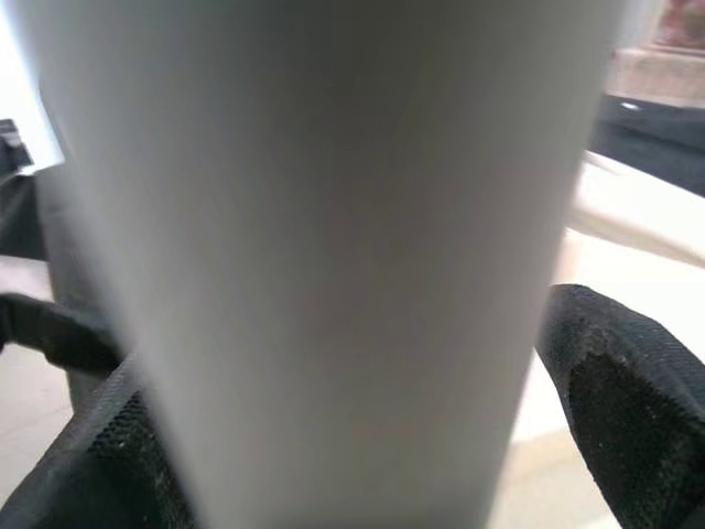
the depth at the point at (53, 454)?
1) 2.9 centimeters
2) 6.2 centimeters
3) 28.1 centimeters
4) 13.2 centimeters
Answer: 2)
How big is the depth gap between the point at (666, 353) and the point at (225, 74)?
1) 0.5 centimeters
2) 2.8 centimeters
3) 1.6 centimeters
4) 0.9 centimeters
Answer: 2)
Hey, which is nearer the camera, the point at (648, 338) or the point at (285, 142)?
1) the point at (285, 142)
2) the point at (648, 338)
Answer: 1)
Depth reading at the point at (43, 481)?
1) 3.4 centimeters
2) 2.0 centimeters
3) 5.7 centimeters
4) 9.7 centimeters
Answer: 3)
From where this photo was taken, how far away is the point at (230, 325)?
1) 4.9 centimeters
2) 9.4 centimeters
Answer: 1)
